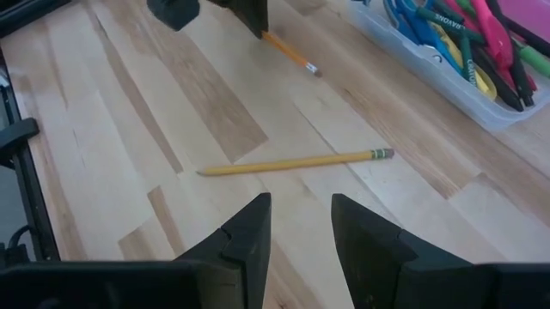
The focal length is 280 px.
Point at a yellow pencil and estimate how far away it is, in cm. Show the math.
Pixel: (381, 154)
Edge pixels: (199, 173), (393, 152)
Size in the image = √((393 - 199)² + (173 - 152)²) = 195 px
Actual size ≈ 19.1 cm
Depth = focal length · actual size / size in the image = 280 · 19.1 / 195 = 27.4 cm
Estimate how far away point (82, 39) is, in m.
0.399
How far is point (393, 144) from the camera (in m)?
0.266
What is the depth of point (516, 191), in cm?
23.3
